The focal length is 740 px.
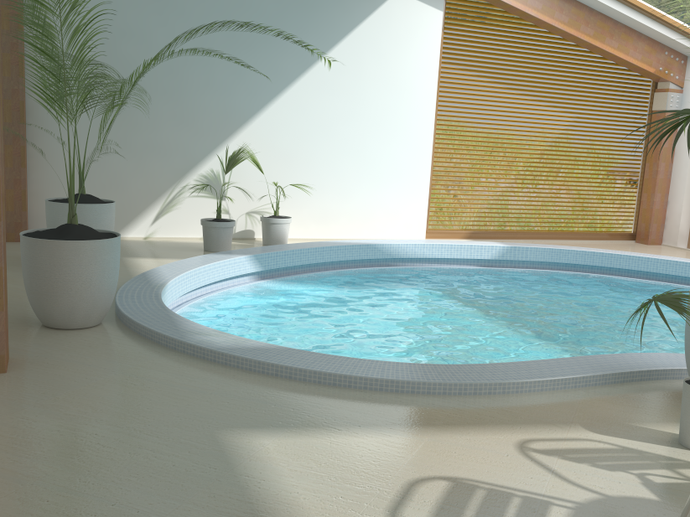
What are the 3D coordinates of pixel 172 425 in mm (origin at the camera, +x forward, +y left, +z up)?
(3617, 840, -812)

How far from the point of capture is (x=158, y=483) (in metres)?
3.01

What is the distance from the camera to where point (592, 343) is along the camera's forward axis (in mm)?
6665

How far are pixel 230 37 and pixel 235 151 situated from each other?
59.3 inches

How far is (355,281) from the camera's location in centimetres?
892

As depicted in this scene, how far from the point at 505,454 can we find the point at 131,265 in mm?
5261

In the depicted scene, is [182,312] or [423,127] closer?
[182,312]

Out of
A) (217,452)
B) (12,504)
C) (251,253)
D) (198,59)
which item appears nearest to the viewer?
(12,504)

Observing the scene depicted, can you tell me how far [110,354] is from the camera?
184 inches

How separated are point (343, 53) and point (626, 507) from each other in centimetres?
816

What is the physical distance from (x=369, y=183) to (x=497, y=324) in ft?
13.1

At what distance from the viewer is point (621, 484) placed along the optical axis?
322 centimetres

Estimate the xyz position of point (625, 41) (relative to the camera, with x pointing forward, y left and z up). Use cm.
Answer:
(1138, -429, 332)

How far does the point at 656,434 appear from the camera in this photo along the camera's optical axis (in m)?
3.84

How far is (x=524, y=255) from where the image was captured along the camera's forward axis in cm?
1053

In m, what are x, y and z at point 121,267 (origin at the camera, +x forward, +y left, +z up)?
(7.57, 2.26, -0.10)

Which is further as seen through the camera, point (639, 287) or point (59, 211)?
point (639, 287)

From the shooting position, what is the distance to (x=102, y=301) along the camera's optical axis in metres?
5.21

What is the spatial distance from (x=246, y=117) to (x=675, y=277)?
245 inches

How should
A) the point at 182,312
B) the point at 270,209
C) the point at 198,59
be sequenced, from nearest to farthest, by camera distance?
the point at 182,312
the point at 198,59
the point at 270,209

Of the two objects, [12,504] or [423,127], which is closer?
[12,504]

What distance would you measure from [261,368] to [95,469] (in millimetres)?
1482

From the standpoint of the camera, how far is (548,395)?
437cm
